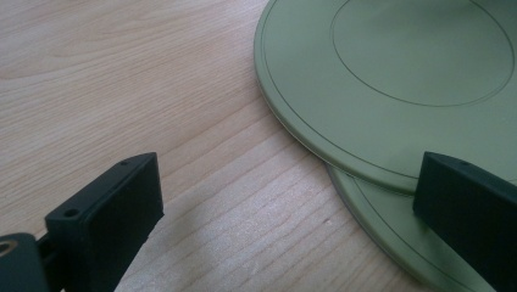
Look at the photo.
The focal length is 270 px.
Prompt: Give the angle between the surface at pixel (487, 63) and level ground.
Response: 1°

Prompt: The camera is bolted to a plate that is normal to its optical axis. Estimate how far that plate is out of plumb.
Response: 62°

